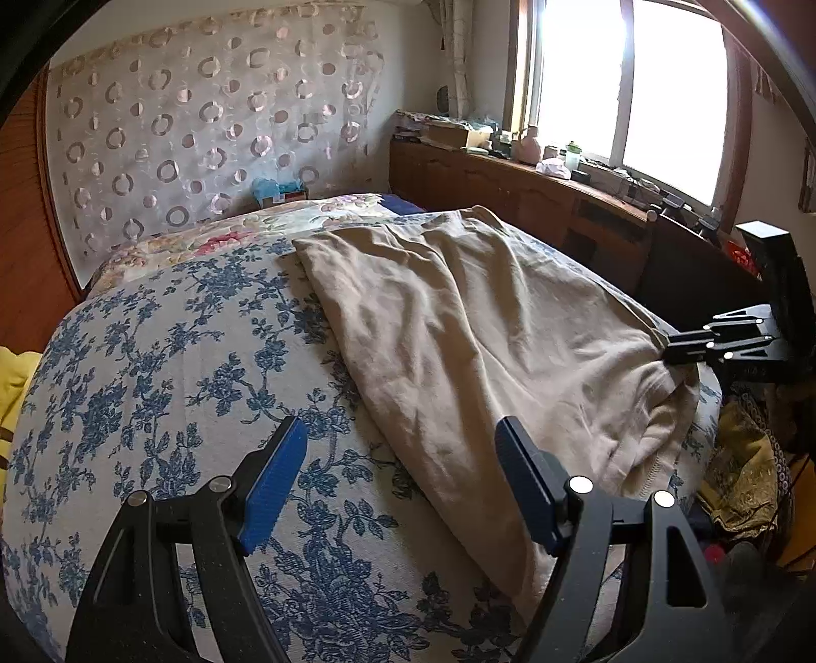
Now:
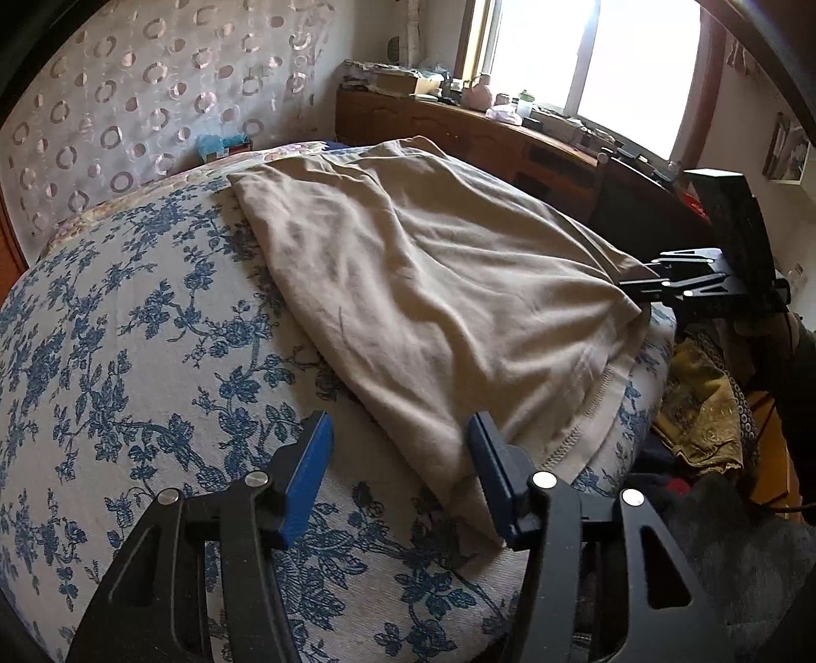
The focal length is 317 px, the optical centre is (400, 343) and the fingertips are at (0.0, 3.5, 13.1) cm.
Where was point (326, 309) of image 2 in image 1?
[404, 412]
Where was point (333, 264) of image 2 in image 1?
[408, 360]
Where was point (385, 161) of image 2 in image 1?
[449, 238]
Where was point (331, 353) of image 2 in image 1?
[404, 452]
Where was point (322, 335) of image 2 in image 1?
[397, 436]
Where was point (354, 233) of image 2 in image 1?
[425, 322]
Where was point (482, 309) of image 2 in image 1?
[540, 405]
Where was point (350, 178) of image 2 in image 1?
[416, 255]
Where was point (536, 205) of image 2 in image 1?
[586, 282]
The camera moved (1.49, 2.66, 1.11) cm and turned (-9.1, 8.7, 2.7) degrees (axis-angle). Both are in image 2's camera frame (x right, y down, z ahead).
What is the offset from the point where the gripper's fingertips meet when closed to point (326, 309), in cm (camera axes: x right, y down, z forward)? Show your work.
In image 1: (404, 412)
Lens distortion: small
With the camera's turn undone = (404, 412) rotated by (9.1, -8.7, -2.7) degrees = (358, 362)
Disparity in y = 362 - 309 = 53 px
Pixels from centre = 362 - 343 = 19 px
Depth = (focal length × move down - pixels from centre × move ahead) / disparity = (317 × 2.66 - 19 × 1.11) / 53 = (843.22 - 21.09) / 53 = 822.13 / 53 = 15.5 cm
Right of the camera = (x - centre x) × depth / focal length = (326 - 400) × 15.5 / 317 = -3.6 cm
Down from the camera = (y - centre y) × depth / focal length = (309 - 343) × 15.5 / 317 = -1.7 cm
Offset = (right, down, depth) - fingertips = (-3.6, -1.7, 15.5) - (0.0, 3.5, 13.1) = (-3.6, -5.2, 2.4) cm
Between the fingers? no
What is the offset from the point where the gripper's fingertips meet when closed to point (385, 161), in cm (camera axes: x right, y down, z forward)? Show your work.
In image 1: (449, 238)
Lens distortion: too large to triangulate
Estimated depth ≈ 27.9 cm
Right of the camera ≈ -1.5 cm
Down from the camera ≈ -18.1 cm
Offset = (right, down, depth) - fingertips = (-1.5, -18.1, 27.9) - (0.0, 3.5, 13.1) = (-1.5, -21.6, 14.8) cm
Between the fingers? no
